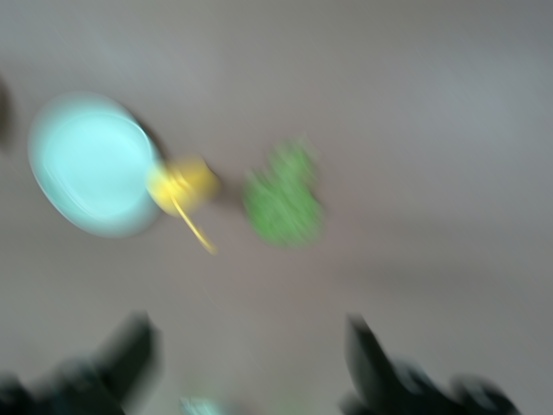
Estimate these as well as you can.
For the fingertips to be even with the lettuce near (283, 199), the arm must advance 38.4 cm.
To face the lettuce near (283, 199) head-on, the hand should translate 2.3 cm to the right and 3.1 cm up.
